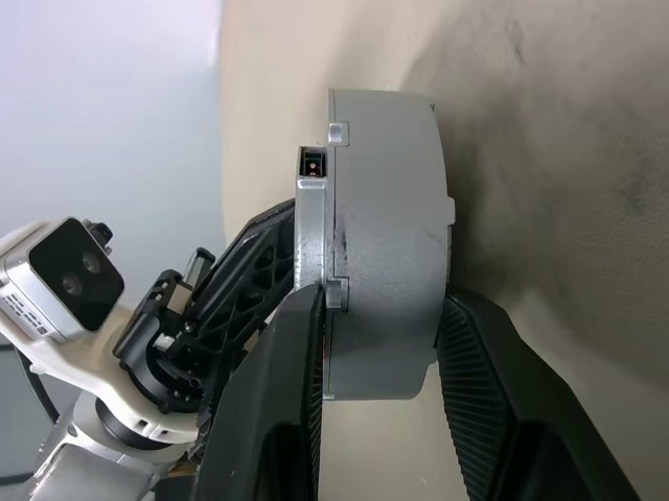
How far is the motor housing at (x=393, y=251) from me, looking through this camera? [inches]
3.4 inches
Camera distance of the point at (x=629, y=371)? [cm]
7.8 centimetres
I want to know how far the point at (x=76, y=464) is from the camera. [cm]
18.3 centimetres
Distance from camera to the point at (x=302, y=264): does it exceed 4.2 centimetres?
yes
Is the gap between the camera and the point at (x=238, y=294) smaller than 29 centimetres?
yes
